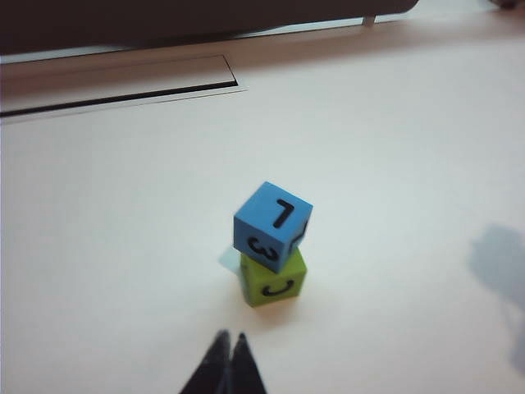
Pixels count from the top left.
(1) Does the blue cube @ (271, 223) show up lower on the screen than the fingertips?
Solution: No
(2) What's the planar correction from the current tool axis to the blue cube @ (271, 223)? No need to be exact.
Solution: 1 centimetre right and 9 centimetres down
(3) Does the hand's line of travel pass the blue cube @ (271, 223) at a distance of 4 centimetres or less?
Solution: No
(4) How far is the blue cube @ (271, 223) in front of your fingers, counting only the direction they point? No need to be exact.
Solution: 19 centimetres
